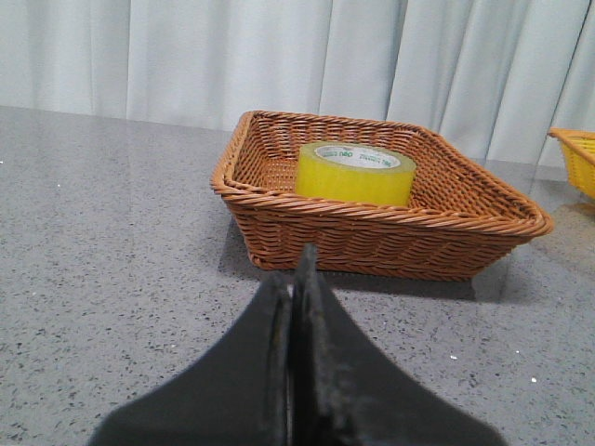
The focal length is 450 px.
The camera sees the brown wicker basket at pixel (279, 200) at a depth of 28.8 centimetres.
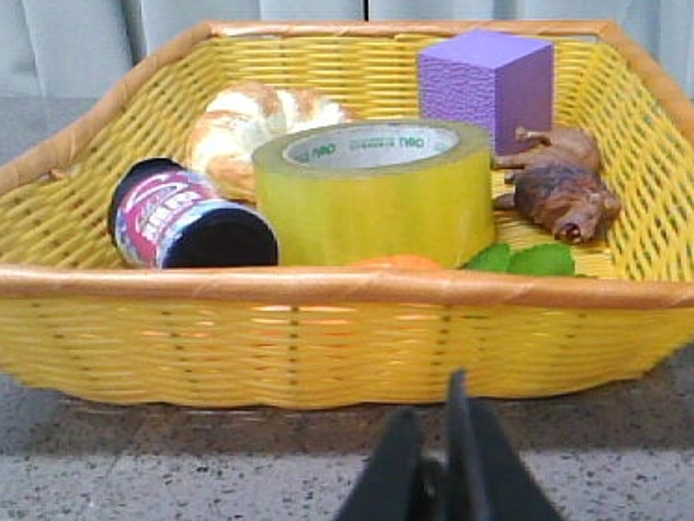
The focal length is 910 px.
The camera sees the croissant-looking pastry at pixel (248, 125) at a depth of 50.0 centimetres.
